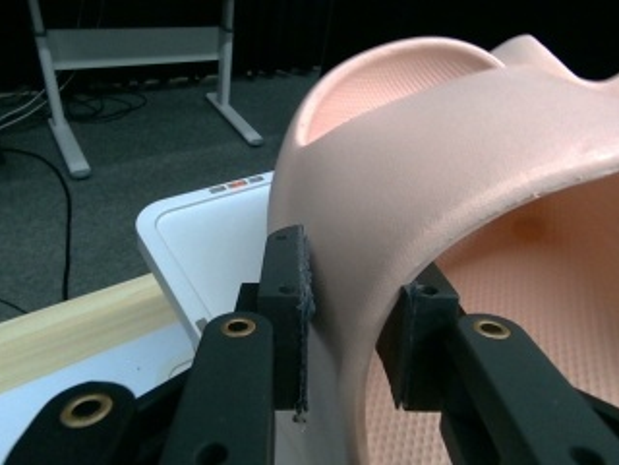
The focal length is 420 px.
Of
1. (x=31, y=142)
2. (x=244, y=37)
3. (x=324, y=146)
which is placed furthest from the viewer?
(x=244, y=37)

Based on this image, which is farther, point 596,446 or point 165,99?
point 165,99

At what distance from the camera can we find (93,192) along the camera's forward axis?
1475mm

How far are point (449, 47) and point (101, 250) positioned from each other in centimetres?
133.5

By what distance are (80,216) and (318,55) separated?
1.84m

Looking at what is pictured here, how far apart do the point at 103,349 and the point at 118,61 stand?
67.22 inches

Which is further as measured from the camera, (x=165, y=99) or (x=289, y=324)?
(x=165, y=99)

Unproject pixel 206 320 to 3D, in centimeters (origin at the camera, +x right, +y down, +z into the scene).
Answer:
(-4.4, 3.8, 17.9)

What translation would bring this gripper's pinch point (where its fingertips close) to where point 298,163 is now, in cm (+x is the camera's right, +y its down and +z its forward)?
(-1.1, -2.8, 1.7)

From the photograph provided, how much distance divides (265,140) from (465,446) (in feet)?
6.45

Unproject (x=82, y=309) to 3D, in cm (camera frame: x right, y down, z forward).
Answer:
(-21.4, 7.2, 38.7)

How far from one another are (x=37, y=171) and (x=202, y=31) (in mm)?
910

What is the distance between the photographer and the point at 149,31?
1718 millimetres

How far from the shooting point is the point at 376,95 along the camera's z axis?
0.16 metres

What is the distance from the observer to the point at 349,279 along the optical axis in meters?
0.09

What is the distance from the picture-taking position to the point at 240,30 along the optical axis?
87.96 inches

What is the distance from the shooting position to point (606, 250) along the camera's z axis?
149 mm

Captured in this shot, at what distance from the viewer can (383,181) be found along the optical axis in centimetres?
8.9

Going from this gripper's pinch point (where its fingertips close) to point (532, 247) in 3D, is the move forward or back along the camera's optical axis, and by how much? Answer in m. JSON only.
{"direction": "forward", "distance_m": 0.052}

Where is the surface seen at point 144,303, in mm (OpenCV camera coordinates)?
(-161, 69, 403)

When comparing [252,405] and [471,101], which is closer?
[252,405]

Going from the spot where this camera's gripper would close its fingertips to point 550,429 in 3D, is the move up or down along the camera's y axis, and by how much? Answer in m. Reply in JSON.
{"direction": "down", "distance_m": 0.018}

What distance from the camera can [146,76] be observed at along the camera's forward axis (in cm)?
210.7

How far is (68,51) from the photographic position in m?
1.58

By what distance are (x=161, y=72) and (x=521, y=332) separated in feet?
7.78

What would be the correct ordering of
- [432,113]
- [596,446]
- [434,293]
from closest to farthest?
1. [596,446]
2. [434,293]
3. [432,113]

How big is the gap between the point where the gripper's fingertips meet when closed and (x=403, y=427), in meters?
0.05
